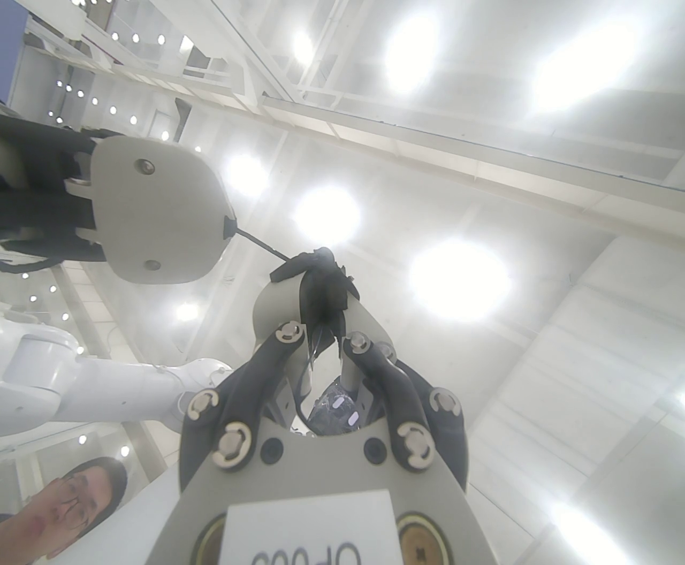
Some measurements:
* **true distance point [113, 292] to point [374, 41]:** 8.3 meters
* **depth of point [322, 27]:** 4.5 meters
* **point [607, 359] depth estimate:** 4.1 meters
* **dist point [488, 197] to point [454, 33]:** 2.8 meters
* **point [589, 380] ↔ point [607, 359] distance:** 0.5 meters
